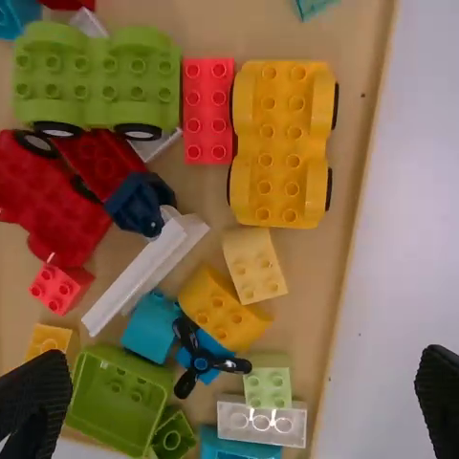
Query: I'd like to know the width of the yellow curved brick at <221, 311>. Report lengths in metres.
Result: 0.033 metres
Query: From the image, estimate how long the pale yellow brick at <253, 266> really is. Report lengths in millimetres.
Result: 47 millimetres
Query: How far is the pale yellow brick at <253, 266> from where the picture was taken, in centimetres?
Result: 23.8 centimetres
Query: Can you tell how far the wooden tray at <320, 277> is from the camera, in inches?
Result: 10.0 inches
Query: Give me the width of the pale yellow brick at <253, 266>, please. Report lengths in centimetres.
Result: 3.3 centimetres
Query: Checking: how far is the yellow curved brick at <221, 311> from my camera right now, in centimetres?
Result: 24.6 centimetres
